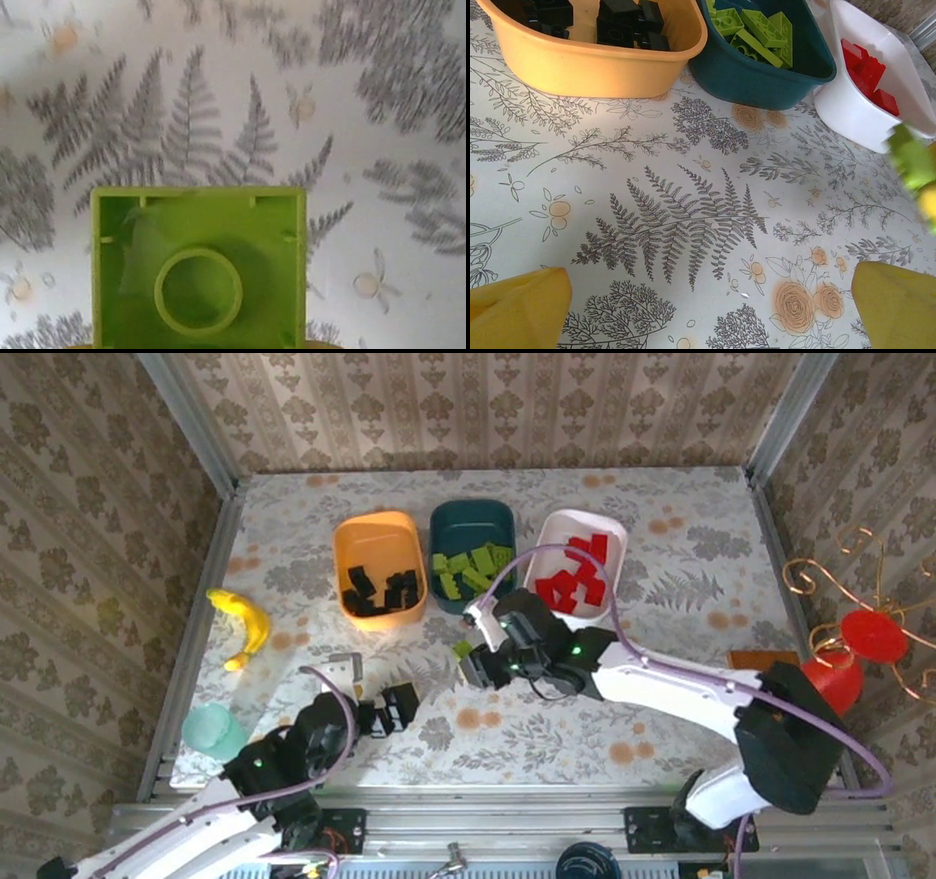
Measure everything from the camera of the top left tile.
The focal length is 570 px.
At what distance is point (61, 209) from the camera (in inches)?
9.78

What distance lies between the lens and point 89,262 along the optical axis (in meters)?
0.238

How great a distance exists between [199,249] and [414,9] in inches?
7.43

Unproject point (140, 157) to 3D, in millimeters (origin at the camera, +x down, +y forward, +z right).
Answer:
(-7, 247, -41)

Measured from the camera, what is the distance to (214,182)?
0.236 m

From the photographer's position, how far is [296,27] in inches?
9.69

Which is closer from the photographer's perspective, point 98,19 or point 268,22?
point 268,22

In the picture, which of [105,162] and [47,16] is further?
[47,16]

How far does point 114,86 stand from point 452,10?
14.7 cm

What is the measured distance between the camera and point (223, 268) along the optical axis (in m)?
0.085

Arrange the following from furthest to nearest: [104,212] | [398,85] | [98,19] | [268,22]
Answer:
[98,19] → [268,22] → [398,85] → [104,212]

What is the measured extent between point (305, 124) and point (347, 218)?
0.138 feet

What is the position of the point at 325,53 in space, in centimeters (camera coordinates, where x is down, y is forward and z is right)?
(-5.1, 24.0, 3.8)

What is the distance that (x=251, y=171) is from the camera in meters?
0.233

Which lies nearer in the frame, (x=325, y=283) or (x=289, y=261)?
(x=289, y=261)

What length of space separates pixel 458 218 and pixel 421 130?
36 mm

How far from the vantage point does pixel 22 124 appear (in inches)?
10.49

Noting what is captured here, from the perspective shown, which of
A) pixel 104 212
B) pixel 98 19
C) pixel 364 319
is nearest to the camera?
pixel 104 212

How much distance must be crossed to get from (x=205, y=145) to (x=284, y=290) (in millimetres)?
159

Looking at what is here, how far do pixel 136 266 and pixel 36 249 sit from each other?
17.7 centimetres

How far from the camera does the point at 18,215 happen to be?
25.3 cm

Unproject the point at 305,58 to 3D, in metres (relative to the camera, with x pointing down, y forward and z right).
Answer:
(-0.049, 0.241, 0.030)

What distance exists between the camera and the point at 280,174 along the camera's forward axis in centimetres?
23.0
